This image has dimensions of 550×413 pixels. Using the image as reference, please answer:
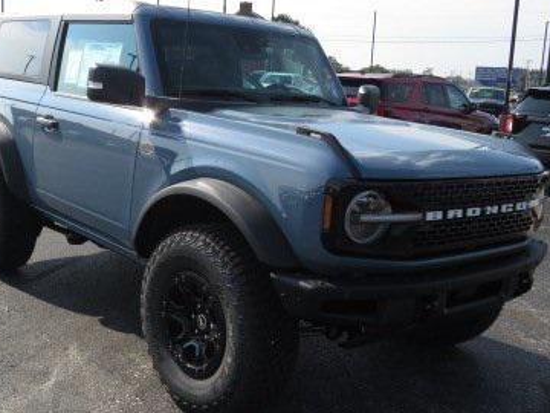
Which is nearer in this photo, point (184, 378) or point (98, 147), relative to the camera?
point (184, 378)

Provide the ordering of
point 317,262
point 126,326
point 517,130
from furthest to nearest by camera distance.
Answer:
point 517,130
point 126,326
point 317,262

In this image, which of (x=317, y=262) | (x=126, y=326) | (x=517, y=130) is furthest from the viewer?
(x=517, y=130)

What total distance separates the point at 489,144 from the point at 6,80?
3.41 meters

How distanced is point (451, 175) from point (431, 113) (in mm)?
9659

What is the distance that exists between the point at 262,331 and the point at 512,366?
201 cm

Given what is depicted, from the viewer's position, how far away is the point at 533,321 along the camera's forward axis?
17.4 ft

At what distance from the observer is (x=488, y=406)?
3836mm

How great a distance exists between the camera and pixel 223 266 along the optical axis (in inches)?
124

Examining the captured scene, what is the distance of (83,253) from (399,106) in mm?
7412

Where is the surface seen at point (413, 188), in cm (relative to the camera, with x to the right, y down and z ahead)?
(57, -7, 308)

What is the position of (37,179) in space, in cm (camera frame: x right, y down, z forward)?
(-158, -18, 476)

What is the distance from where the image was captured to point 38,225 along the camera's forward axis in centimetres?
527

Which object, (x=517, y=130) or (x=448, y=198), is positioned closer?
(x=448, y=198)

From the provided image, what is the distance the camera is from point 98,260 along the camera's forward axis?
6007mm

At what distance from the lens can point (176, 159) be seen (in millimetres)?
3578

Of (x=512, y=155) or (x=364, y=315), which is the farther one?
(x=512, y=155)

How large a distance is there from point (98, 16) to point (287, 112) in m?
1.42

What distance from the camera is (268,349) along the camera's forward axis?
3.09m

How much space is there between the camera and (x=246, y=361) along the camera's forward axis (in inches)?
121

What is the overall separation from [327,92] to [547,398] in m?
2.21

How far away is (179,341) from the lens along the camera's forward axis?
3501mm

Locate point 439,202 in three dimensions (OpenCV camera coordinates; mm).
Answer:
(699, -17, 3191)
